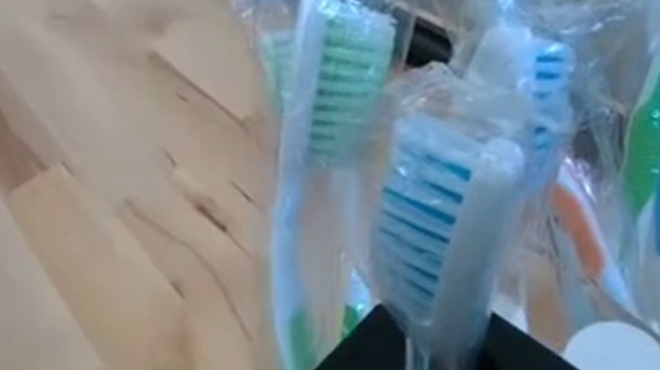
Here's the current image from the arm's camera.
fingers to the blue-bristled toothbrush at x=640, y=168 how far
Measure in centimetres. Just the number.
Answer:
10.6
